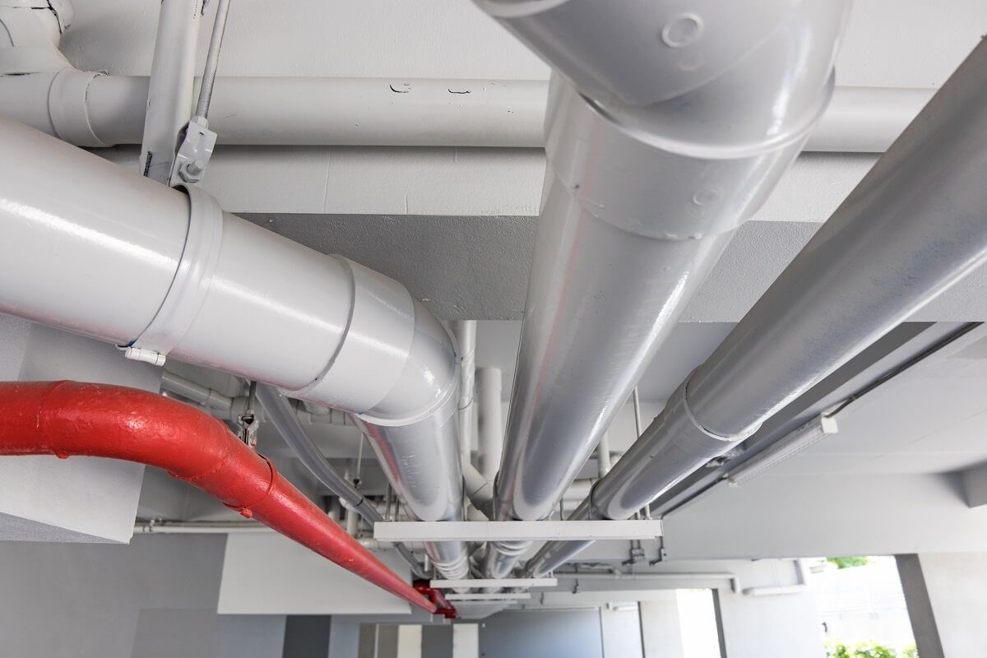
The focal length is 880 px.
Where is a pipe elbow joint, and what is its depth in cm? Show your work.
Position in the image: (386, 357)
Opposite edges: (367, 268), (400, 424)
Apparent size = sqrt((400 - 367)**2 + (424 - 268)**2) = 159 px
Real size ~ 17.9 cm
Distance from the camera = focal length * real size / apparent size = 880 * 17.9 / 159 = 99.1 cm
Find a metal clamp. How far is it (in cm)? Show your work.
Position in the image: (184, 280)
Opposite edges: (153, 363), (214, 199)
Apparent size = sqrt((214 - 153)**2 + (363 - 199)**2) = 175 px
Real size ~ 17.1 cm
Distance from the camera = focal length * real size / apparent size = 880 * 17.1 / 175 = 86.0 cm
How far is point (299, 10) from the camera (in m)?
1.128
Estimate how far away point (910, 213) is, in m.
0.745
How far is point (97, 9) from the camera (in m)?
1.133
